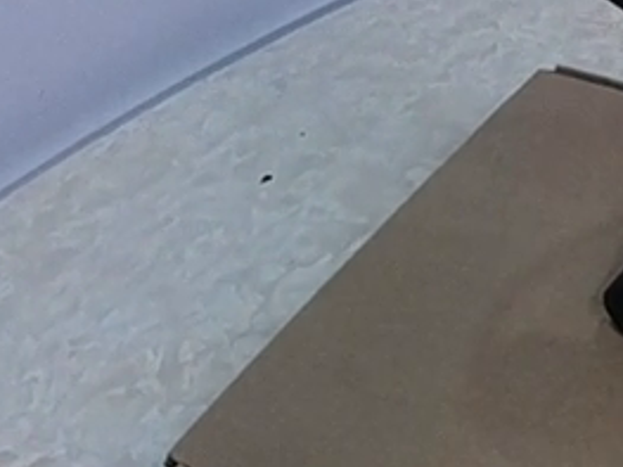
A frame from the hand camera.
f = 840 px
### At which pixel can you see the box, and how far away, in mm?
(527, 437), 240 millimeters

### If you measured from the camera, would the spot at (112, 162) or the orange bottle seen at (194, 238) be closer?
I don't see an orange bottle.

